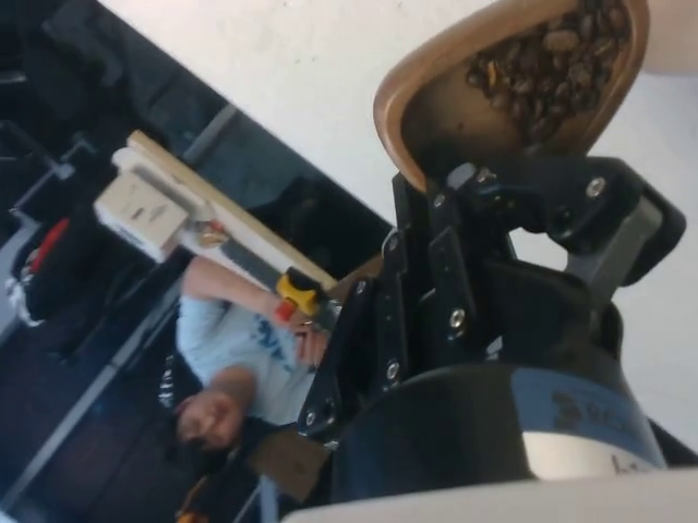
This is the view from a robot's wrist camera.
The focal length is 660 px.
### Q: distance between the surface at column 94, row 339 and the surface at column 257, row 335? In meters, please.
2.83 meters

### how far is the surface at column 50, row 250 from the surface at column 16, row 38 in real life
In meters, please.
0.80 meters

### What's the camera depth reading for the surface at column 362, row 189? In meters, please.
0.71 meters

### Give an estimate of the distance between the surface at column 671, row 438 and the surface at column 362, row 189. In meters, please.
0.46 meters

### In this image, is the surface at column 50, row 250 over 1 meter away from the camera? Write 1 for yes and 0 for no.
1

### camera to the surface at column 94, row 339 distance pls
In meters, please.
4.40 meters

